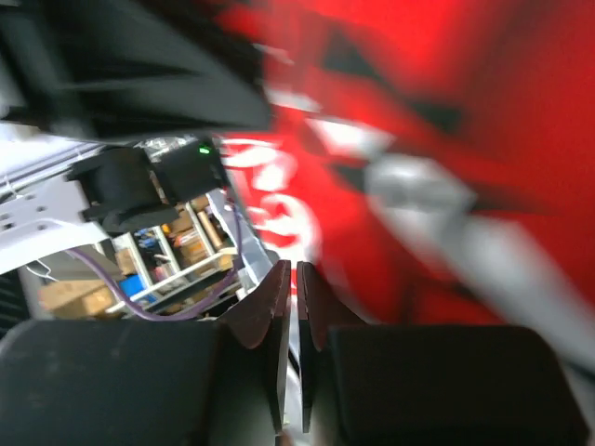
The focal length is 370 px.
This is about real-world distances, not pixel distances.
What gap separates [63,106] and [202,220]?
415.9 centimetres

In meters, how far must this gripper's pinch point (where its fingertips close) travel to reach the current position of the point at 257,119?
0.063

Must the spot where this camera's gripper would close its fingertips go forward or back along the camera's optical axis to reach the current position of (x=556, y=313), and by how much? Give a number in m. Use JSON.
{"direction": "back", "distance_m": 0.068}

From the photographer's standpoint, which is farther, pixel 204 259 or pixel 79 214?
pixel 204 259

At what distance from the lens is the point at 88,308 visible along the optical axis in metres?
3.952

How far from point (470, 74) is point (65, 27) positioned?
14.2 cm

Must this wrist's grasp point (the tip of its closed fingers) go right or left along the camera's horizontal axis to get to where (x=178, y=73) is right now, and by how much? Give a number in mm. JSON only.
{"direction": "left", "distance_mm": 45}

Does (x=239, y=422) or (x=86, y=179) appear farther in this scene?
(x=86, y=179)

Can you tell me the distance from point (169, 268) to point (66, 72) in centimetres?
430.4

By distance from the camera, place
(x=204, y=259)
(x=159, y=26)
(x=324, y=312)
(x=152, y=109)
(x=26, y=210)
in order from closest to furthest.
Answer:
1. (x=324, y=312)
2. (x=159, y=26)
3. (x=152, y=109)
4. (x=26, y=210)
5. (x=204, y=259)

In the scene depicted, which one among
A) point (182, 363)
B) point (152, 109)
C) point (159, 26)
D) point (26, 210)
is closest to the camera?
point (182, 363)

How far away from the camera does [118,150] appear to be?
38.2 cm

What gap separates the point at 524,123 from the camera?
0.069 m

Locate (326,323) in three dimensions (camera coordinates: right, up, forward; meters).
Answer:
(0.006, -0.022, 0.079)

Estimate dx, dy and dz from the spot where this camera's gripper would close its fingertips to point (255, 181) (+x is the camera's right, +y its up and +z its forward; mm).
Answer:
(-19, 38, 31)

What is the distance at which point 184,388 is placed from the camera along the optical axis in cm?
3.5

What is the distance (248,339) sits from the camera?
6.6 cm

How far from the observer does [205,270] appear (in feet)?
13.828

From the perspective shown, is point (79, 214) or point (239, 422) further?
point (79, 214)

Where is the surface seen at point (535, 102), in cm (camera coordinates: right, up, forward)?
(4.3, 2.2, 6.6)

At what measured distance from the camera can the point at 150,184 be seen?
38.3cm

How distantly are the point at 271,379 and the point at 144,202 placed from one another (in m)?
0.329

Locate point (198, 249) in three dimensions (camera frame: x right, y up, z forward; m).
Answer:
(-1.156, -0.310, 4.190)

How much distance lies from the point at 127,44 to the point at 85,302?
14.897 ft

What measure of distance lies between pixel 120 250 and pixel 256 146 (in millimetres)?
4505

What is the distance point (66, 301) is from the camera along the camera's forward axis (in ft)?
12.889

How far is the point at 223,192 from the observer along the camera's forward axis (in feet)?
1.556
